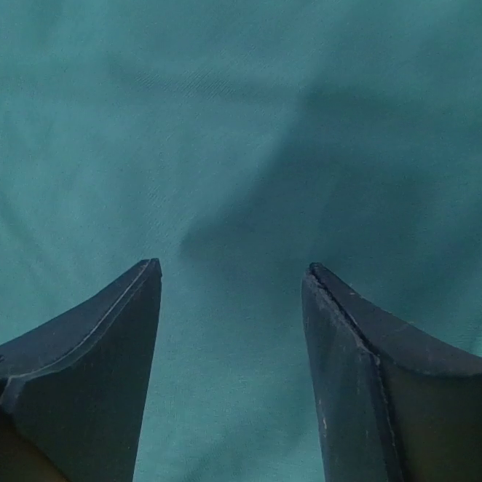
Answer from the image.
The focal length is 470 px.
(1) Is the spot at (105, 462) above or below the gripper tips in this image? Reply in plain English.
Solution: In the image, the spot at (105, 462) is below the gripper tips.
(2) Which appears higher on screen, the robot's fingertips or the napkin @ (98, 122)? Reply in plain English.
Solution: The napkin @ (98, 122) is higher in the photo.
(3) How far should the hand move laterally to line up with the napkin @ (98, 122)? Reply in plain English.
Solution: Just about 4.3 centimeters left.
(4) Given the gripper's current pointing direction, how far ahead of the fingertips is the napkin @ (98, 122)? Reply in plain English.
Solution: 4.2 centimeters.
